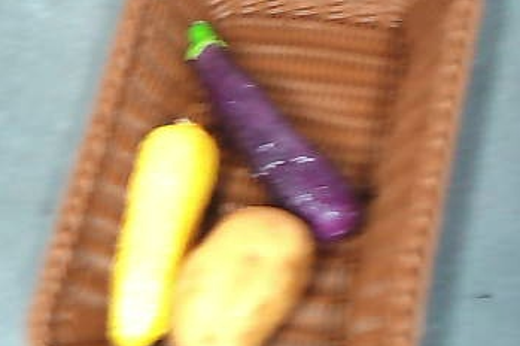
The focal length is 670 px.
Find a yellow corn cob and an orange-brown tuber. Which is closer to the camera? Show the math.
Yellow corn cob: at (161, 231), depth ~ 36.2 cm
Orange-brown tuber: at (243, 284), depth ~ 32.9 cm
Depths: 32.9 < 36.2
Closer: orange-brown tuber
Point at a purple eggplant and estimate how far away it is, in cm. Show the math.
Location: (276, 139)
Opposite edges: (241, 155), (285, 117)
Apparent size = sqrt((285 - 241)**2 + (155 - 117)**2) = 58 px
Real size ~ 3.2 cm
Depth = focal length * real size / apparent size = 670 * 3.2 / 58 = 37.0 cm
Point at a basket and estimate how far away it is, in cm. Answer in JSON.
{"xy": [411, 94], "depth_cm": 38.4}
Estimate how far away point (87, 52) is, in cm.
46.0
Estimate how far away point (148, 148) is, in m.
0.378
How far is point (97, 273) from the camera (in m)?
0.379
